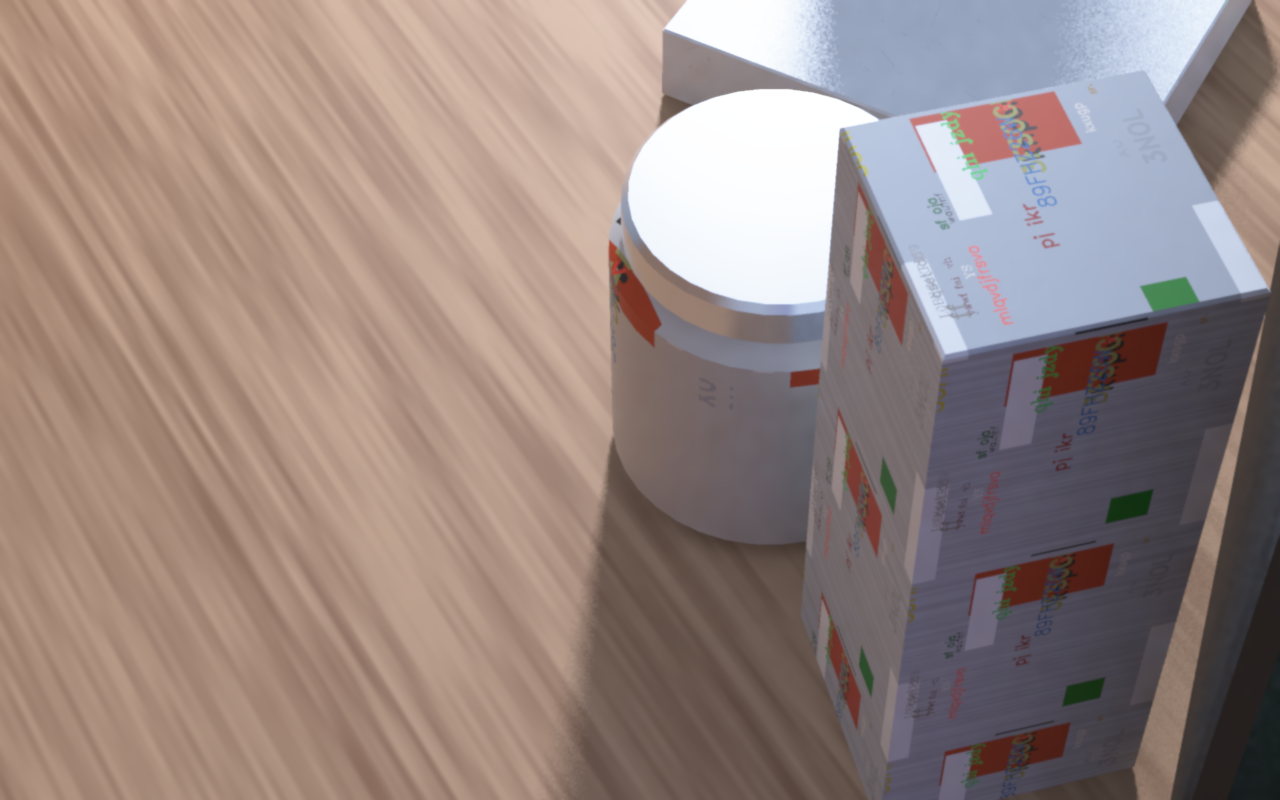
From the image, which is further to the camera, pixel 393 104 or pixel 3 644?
pixel 393 104

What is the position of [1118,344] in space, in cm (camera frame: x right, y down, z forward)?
(9.8, -1.1, 50.6)

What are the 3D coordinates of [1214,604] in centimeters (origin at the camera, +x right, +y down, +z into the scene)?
(15.3, 5.4, 65.4)

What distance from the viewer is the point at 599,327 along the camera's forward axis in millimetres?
752

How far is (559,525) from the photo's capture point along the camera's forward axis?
704 mm

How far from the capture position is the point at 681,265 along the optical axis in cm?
63.0

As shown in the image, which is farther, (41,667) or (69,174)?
(69,174)

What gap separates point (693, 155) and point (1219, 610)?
0.18 meters

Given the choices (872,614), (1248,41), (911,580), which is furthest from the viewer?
(1248,41)

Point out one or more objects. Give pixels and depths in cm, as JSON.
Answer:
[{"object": "jar", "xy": [725, 310], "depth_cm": 62.4}]

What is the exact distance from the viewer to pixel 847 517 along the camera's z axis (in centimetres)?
60.4

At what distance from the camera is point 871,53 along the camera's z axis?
2.578ft

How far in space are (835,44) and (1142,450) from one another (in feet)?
0.93

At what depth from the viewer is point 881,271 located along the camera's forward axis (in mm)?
527

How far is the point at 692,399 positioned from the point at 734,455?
22mm

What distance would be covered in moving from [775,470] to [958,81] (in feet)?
0.58

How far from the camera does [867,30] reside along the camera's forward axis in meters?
0.79

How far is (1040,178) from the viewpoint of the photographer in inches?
20.70
